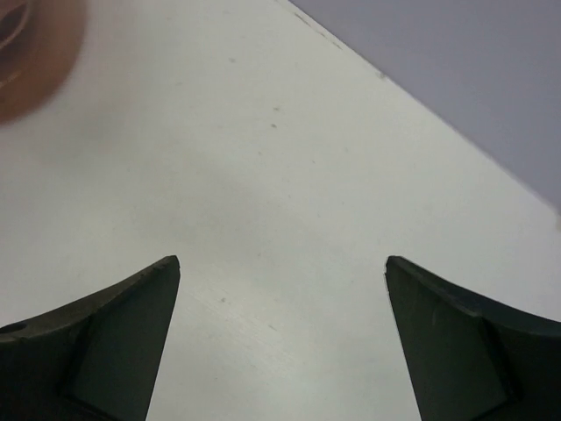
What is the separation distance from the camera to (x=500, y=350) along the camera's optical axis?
0.235 ft

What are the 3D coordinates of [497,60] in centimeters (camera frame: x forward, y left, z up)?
(45.7, -28.5, 20.5)

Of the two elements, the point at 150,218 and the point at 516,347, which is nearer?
the point at 516,347

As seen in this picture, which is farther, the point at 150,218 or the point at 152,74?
the point at 152,74

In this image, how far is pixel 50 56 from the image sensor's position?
1.257ft

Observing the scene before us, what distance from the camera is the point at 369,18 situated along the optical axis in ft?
1.66

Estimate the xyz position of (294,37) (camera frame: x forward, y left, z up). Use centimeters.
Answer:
(51.3, -1.4, 26.3)

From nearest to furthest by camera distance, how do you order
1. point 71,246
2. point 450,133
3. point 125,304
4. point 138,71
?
1. point 125,304
2. point 71,246
3. point 138,71
4. point 450,133

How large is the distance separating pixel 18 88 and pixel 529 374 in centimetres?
47.3

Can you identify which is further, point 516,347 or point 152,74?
point 152,74

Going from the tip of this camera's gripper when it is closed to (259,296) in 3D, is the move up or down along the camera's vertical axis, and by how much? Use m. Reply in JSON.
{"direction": "down", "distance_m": 0.069}

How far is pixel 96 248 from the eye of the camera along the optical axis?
0.34 meters

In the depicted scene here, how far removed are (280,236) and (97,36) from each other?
32.6 cm

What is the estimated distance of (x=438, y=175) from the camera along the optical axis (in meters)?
0.52

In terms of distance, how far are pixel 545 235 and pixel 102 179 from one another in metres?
0.66

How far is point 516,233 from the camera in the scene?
54.0cm

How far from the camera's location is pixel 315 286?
0.40 metres

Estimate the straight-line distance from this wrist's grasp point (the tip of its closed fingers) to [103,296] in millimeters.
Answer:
70

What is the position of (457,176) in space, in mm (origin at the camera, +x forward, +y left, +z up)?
(534, -269, 56)

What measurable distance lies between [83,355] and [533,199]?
0.69 meters

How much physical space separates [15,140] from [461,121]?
23.59 inches

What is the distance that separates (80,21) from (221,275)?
0.35 m

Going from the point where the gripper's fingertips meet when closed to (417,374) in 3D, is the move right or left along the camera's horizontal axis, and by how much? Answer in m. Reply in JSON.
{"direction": "right", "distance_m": 0.047}

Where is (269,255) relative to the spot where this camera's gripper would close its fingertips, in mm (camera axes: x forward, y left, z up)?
(249, 16, -26)

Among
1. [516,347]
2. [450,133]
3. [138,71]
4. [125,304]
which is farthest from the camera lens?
[450,133]

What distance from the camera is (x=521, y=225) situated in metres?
0.55

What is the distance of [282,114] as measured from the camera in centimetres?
46.2
